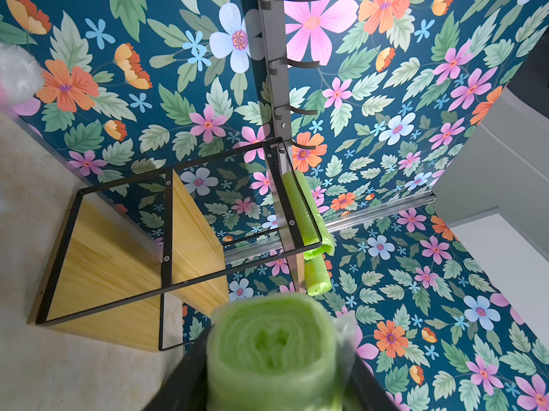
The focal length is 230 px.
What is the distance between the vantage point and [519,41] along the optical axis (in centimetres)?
46.3

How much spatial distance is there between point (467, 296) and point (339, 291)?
0.38 meters

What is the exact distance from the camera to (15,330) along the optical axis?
0.26 m

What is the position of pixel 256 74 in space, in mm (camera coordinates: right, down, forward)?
(-33, -219, 412)

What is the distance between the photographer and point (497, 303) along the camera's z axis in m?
0.67

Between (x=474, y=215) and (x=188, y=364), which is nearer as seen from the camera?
(x=188, y=364)

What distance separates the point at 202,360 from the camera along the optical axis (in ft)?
0.25

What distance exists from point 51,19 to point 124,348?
49.3 cm

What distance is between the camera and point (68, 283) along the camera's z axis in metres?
0.33

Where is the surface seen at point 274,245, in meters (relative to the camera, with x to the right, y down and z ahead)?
(-0.001, 0.138, 0.850)

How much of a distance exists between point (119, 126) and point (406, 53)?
54.0cm

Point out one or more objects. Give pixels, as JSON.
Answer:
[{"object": "green roll", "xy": [272, 352]}]

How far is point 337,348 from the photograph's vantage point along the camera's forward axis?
0.233 ft

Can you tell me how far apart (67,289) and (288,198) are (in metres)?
0.34

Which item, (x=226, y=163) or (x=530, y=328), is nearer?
(x=226, y=163)

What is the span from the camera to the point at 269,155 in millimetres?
393

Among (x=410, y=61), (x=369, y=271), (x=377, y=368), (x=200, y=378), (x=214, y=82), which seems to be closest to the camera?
(x=200, y=378)

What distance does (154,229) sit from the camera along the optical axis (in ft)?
2.09
